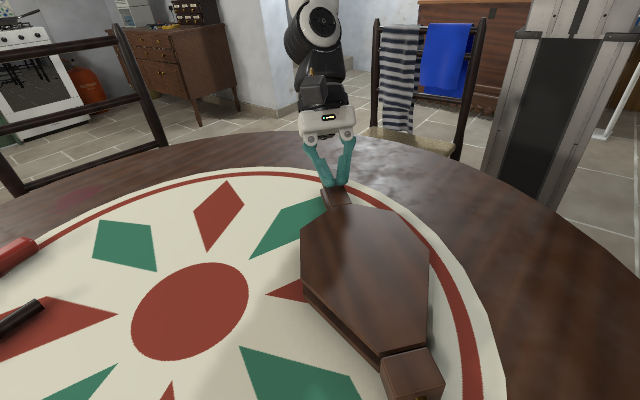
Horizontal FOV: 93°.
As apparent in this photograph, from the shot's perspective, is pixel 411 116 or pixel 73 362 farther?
pixel 411 116

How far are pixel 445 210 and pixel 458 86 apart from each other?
946 mm

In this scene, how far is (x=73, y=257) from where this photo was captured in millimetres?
403

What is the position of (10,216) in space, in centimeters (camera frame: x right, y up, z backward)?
(-50.0, -2.7, -49.4)

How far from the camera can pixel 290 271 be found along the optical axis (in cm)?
35.6

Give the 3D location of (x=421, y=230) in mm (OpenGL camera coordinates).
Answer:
(132, -40, -398)

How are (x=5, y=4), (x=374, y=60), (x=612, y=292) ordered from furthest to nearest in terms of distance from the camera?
(x=5, y=4) > (x=374, y=60) > (x=612, y=292)

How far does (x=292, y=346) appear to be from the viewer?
28.2 cm

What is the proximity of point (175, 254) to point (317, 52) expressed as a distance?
31.4 cm

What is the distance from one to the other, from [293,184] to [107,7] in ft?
14.308

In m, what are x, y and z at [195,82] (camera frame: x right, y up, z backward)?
(-1.099, 1.037, -2.698)

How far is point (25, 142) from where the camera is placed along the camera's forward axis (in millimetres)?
2881

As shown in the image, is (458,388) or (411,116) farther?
(411,116)

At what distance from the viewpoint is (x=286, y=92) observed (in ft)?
9.545

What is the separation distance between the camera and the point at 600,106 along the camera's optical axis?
69.5 cm

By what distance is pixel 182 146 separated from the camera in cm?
67.3

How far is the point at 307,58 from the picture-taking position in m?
0.392

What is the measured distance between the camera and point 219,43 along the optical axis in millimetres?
2755

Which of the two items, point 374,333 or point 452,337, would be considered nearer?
point 374,333

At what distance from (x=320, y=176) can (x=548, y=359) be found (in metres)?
0.298

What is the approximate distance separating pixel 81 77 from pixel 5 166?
10.431ft

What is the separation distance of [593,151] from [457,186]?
2233mm

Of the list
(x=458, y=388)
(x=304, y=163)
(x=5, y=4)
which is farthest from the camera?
(x=5, y=4)
